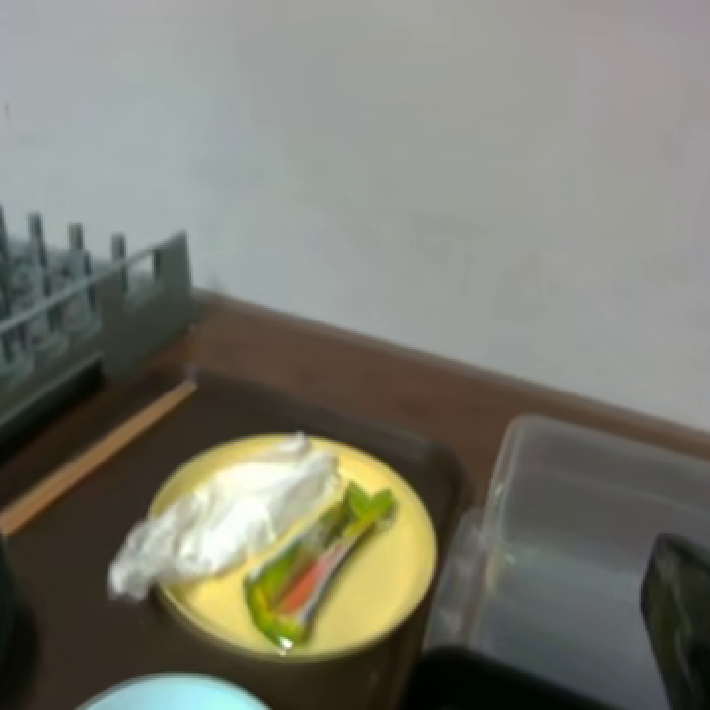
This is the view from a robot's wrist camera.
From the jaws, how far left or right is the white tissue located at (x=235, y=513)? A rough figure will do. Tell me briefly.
About 6 cm to the left, I think.
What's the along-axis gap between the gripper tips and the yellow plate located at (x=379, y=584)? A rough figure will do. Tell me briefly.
Something like 23 cm.
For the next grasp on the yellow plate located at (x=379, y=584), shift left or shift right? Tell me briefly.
Going by the photo, right.
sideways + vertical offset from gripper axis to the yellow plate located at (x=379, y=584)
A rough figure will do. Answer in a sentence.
Move the gripper 4 cm to the right and 22 cm down.
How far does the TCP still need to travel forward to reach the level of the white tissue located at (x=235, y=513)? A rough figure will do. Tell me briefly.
Roughly 27 cm.
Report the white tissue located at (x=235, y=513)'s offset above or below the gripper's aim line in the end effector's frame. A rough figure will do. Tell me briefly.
Go 21 cm down.
